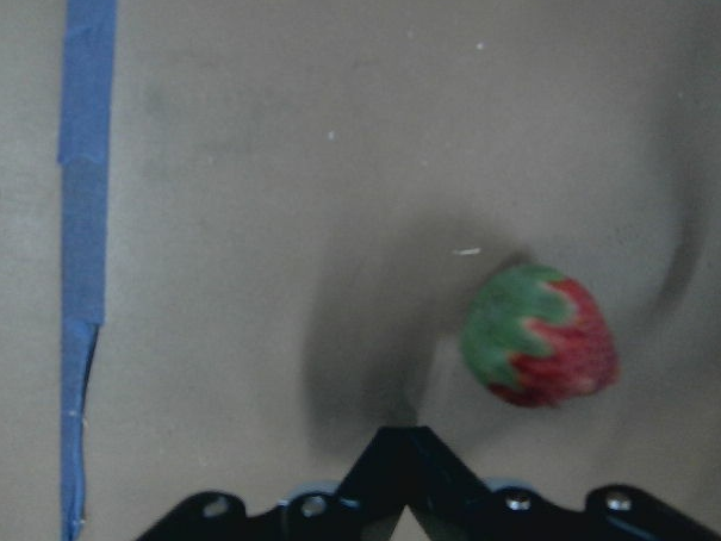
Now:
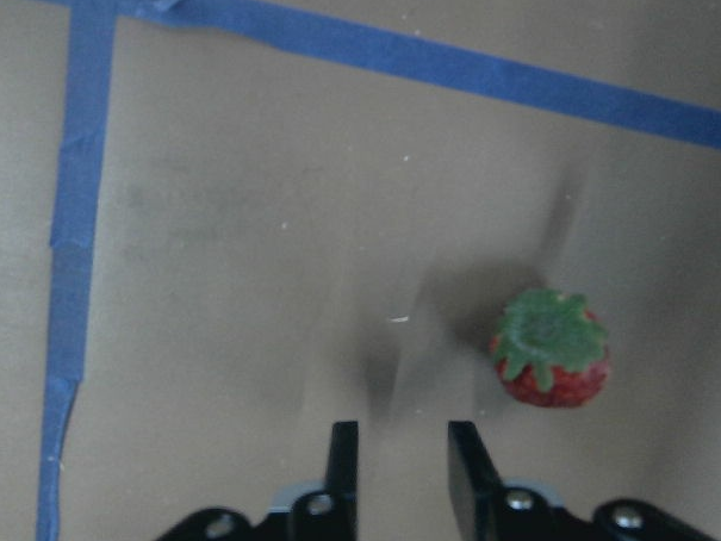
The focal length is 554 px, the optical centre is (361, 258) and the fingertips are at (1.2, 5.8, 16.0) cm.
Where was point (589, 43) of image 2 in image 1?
out of view
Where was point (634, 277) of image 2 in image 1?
out of view
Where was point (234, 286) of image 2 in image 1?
[273, 211]
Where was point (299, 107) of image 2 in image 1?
out of view
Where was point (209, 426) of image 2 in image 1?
[248, 377]
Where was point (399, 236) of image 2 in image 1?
[470, 147]
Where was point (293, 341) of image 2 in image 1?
[341, 277]
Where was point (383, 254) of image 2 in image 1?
[449, 171]
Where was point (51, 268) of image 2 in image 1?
[62, 190]
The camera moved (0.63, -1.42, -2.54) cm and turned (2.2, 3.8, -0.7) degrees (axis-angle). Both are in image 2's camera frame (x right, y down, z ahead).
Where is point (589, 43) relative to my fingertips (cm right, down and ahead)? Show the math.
In image 1: out of view, so can't triangulate
Estimated depth ≈ 14.4 cm
Right of the camera = (x − centre x) × depth ÷ focal length = (589 − 361) × 14.4 ÷ 554 = 5.9 cm
Down from the camera = (y − centre y) × depth ÷ focal length = (43 − 258) × 14.4 ÷ 554 = -5.6 cm
Offset = (right, down, depth) − fingertips = (5.9, -5.6, 14.4) − (1.2, 5.8, 16.0) = (4.7, -11.4, -1.6) cm
Between the fingers? no
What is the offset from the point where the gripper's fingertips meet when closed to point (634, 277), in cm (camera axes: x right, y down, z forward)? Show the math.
In image 1: out of view, so can't triangulate
Estimated depth ≈ 16.8 cm
Right of the camera = (x − centre x) × depth ÷ focal length = (634 − 361) × 16.8 ÷ 554 = 8.3 cm
Down from the camera = (y − centre y) × depth ÷ focal length = (277 − 258) × 16.8 ÷ 554 = 0.6 cm
Offset = (right, down, depth) − fingertips = (8.3, 0.6, 16.8) − (1.2, 5.8, 16.0) = (7.1, -5.2, 0.8) cm
Between the fingers? no
